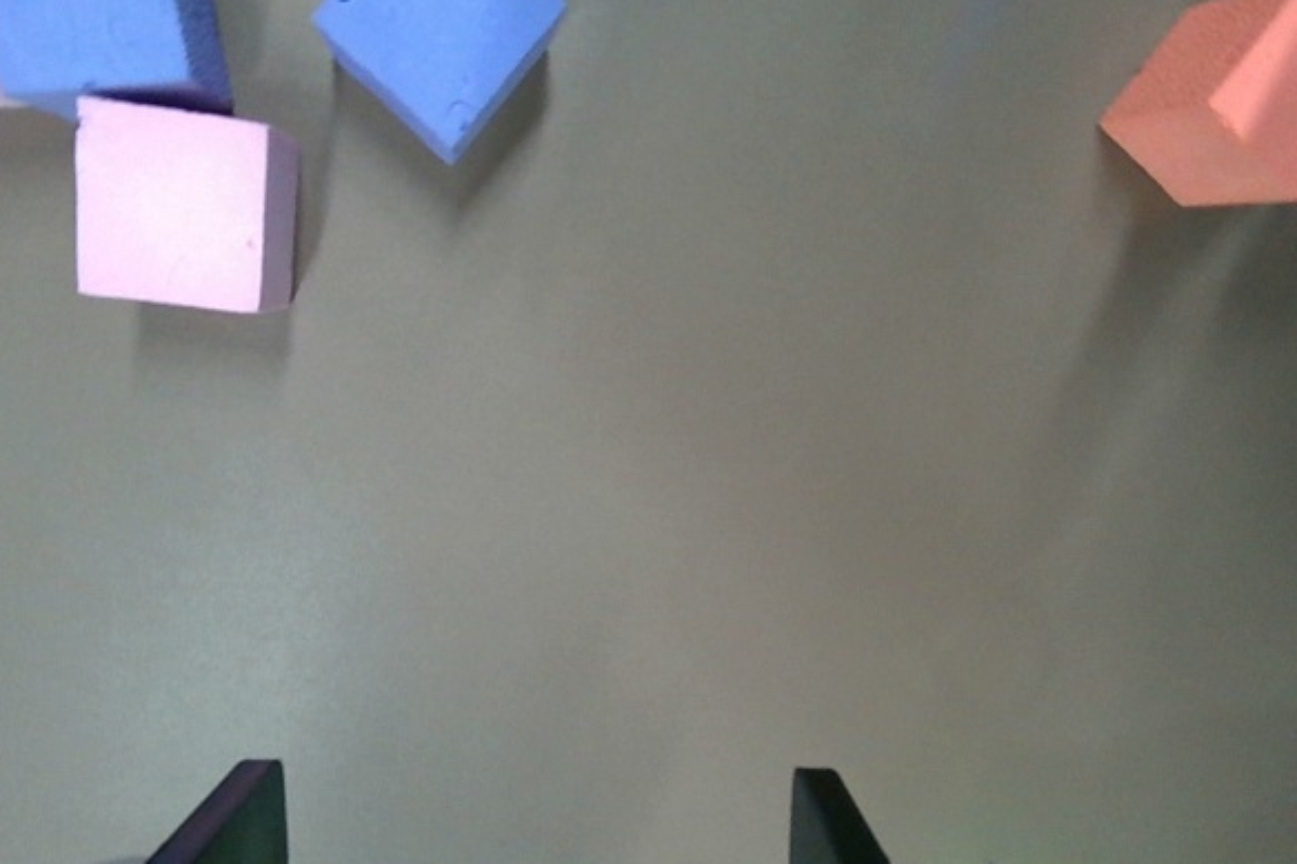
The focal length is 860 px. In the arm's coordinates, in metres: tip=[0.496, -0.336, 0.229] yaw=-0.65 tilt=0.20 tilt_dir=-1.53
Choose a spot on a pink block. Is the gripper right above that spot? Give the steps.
Pink block: at (183, 189)
Spot straight below the gripper: (503, 502)
Gap right in the picture ≈ -0.104 m
Gap up in the picture ≈ 0.131 m
Picture right, in the arm's axes = (cos(yaw), sin(yaw)) = (cos(-0.65), sin(-0.65)) = (0.796, -0.605)
Picture up, in the arm's axes = (-sin(yaw), cos(yaw)) = (0.605, 0.796)
Move = gap right × picture right + gap up × picture up = -0.104 × (0.796, -0.605) + 0.131 × (0.605, 0.796) = (-0.004, 0.167) m
New position = tip + move = (0.496, -0.336) + (-0.004, 0.167) = (0.492, -0.169) m
Distance to move = √((-0.004)² + 0.167²) = 0.167 m
Lined up (within 0.02 m)? 0.167 ≥ 0.02, so no
